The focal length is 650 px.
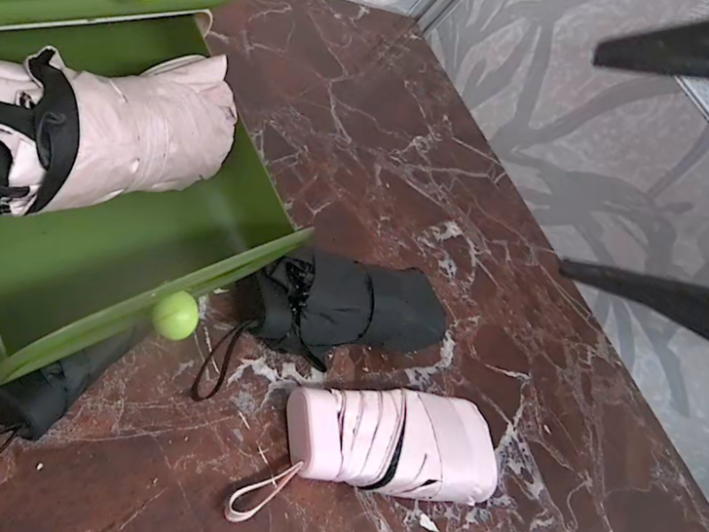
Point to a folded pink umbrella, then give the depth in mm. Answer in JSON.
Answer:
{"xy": [99, 137], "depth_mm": 290}

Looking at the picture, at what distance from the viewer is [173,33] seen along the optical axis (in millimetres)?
396

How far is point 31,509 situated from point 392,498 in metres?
0.263

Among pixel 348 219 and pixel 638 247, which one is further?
pixel 638 247

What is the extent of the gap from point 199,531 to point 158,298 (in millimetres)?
157

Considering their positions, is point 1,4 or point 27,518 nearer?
point 1,4

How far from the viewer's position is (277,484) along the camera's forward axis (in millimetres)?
431

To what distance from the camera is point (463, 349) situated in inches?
25.38

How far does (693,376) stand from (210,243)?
656mm

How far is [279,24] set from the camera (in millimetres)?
727

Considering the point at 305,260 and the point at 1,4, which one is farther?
the point at 305,260

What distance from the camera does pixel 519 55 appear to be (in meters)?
0.960

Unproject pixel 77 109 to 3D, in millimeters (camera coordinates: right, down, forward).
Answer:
(-128, -68, 281)

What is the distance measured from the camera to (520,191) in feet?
3.182

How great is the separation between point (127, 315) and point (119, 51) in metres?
0.172

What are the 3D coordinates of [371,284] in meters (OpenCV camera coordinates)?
(0.007, 0.011, 0.510)

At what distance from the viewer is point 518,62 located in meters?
0.960

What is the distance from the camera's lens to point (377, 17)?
0.895 meters
